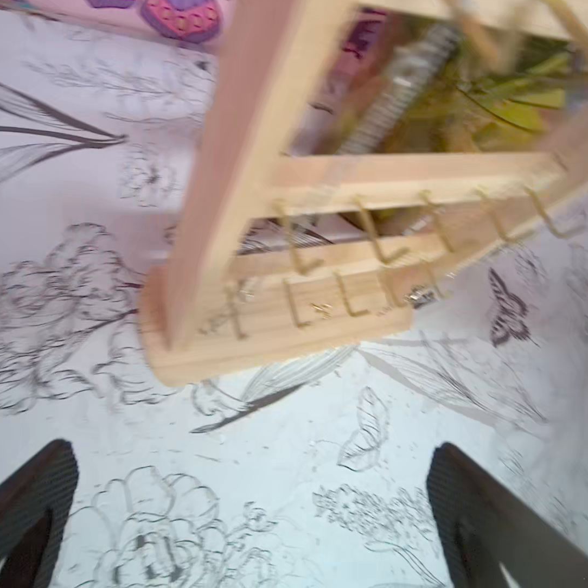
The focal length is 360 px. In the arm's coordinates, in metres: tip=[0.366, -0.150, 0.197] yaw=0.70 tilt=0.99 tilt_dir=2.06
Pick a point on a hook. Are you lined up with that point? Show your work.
Hook: pixel (385, 259)
Where the gripper would land if it went straight down: (171, 464)
Gap right in the picture ~ 0.127 m
Gap up in the picture ~ 0.120 m
Picture right, in the arm's axes = (cos(yaw), sin(yaw)) = (cos(0.70), sin(0.70)) = (0.765, 0.644)
Picture up, in the arm's axes = (-sin(yaw), cos(yaw)) = (-0.644, 0.765)
Move = gap right * picture right + gap up * picture up = 0.127 * (0.765, 0.644) + 0.120 * (-0.644, 0.765) = (0.020, 0.174) m
New position = tip + move = (0.366, -0.150) + (0.020, 0.174) = (0.386, 0.024) m
Length of the move = sqrt(0.020**2 + 0.174**2) = 0.175 m
Lined up (within 0.02 m)? 0.175 >= 0.02, so no
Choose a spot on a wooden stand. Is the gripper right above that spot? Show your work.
Wooden stand: pixel (475, 186)
Where the gripper would land if it went straight down: (171, 464)
Gap right in the picture ~ 0.121 m
Gap up in the picture ~ 0.118 m
Picture right, in the arm's axes = (cos(yaw), sin(yaw)) = (cos(0.70), sin(0.70)) = (0.765, 0.644)
Picture up, in the arm's axes = (-sin(yaw), cos(yaw)) = (-0.644, 0.765)
Move = gap right * picture right + gap up * picture up = 0.121 * (0.765, 0.644) + 0.118 * (-0.644, 0.765) = (0.017, 0.168) m
New position = tip + move = (0.366, -0.150) + (0.017, 0.168) = (0.383, 0.018) m
Length of the move = sqrt(0.017**2 + 0.168**2) = 0.169 m
Lined up (within 0.02 m)? 0.169 >= 0.02, so no
